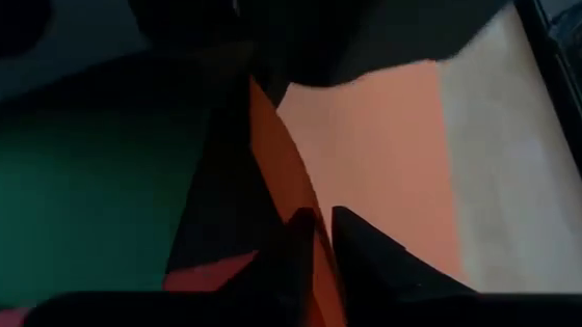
<question>how far apart the surface at column 470, row 202 and the surface at column 106, row 167</question>
<answer>25.5 centimeters</answer>
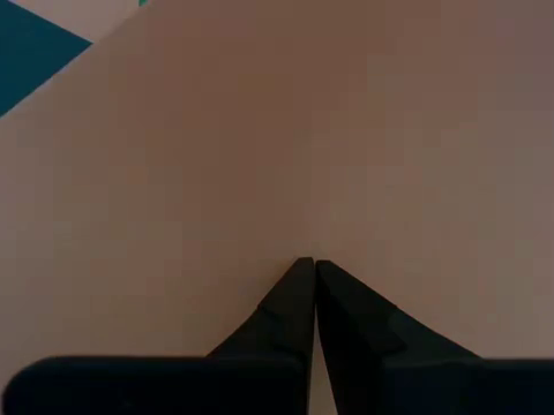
<question>how far apart the surface at column 371, row 240 and the surface at column 158, row 300</question>
<answer>6.0 centimeters</answer>
